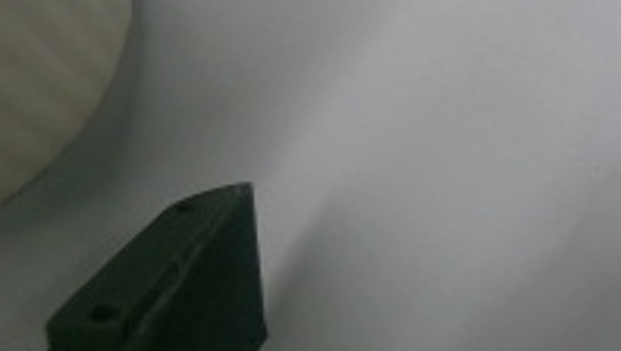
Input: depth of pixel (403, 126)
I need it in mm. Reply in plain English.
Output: The distance from the camera to pixel (403, 126) is 125 mm.
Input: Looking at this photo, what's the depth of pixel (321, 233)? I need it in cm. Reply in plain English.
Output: The estimated depth of pixel (321, 233) from the camera is 12.2 cm.
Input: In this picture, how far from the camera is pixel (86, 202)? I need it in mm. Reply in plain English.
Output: Along the camera's viewing axis, pixel (86, 202) is 128 mm out.
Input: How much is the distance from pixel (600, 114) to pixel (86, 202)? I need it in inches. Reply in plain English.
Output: Going straight from pixel (600, 114) to pixel (86, 202) covers 3.7 in.
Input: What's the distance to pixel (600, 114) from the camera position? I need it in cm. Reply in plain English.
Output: Pixel (600, 114) appears at a camera distance of 12.1 cm.
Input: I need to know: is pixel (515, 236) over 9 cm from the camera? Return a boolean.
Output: true
